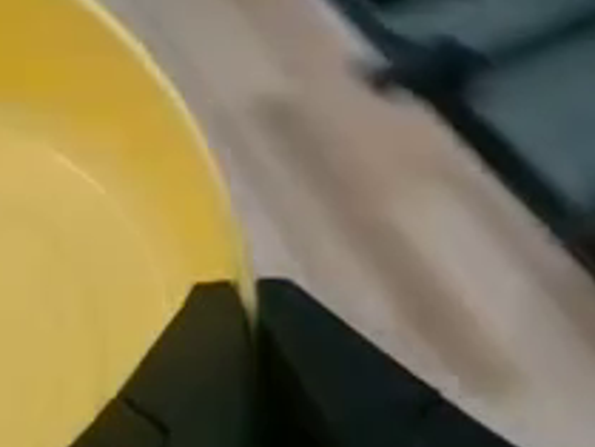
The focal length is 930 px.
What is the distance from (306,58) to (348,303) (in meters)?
0.169

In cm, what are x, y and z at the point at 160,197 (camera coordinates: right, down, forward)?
(-2.1, -0.4, 13.8)

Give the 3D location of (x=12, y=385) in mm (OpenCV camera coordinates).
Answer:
(-46, 26, 147)

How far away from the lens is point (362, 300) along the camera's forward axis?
1.365ft

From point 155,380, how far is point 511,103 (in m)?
0.436

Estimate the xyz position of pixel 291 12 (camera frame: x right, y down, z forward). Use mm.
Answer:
(-5, -126, 552)

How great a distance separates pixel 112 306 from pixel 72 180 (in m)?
0.021

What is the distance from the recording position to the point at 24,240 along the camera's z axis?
14.6 centimetres

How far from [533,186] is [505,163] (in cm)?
2.1

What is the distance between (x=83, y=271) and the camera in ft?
0.475

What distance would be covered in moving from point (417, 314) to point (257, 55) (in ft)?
0.635

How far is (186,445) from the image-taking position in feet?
0.220

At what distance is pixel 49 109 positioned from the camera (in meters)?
0.141

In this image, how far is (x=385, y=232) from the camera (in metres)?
0.440

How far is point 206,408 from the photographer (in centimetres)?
7.3

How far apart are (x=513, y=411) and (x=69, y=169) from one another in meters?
0.275

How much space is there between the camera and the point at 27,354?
147 millimetres

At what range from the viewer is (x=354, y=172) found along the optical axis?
46.7cm
